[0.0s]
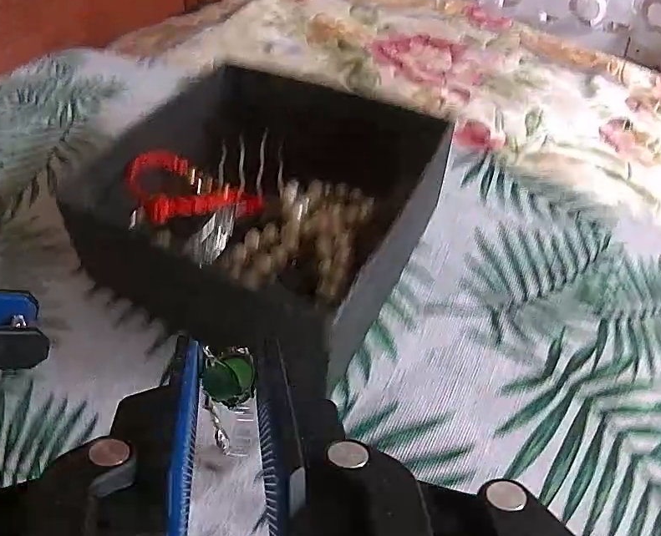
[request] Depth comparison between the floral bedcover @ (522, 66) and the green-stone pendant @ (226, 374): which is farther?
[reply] the floral bedcover
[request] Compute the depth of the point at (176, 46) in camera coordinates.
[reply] 90.1 cm
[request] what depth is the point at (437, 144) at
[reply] 22.4 cm
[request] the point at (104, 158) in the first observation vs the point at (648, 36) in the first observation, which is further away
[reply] the point at (648, 36) in the first observation
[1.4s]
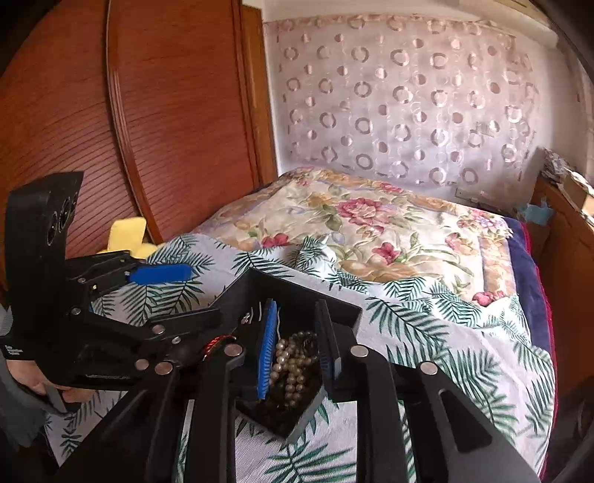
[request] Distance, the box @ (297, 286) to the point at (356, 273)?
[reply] 50.4 cm
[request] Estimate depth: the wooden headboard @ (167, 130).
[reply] 73.4 cm
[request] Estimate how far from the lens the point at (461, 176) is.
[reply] 142.0 cm
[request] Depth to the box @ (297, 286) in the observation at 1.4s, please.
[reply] 21.5 cm
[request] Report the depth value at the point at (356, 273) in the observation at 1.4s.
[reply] 68.2 cm
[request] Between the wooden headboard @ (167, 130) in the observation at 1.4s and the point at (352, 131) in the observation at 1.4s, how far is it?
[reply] 150.1 cm
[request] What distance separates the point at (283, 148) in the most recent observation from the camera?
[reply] 214.2 cm
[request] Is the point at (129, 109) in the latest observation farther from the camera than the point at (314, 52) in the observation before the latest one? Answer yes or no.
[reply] no
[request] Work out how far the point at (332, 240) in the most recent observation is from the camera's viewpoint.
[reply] 82.8 cm
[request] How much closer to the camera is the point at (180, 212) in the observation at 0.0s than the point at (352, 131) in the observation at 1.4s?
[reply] 152.2 cm
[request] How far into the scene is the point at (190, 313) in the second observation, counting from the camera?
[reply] 13.0 cm
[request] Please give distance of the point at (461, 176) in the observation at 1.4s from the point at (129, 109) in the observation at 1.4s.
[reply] 213.7 cm
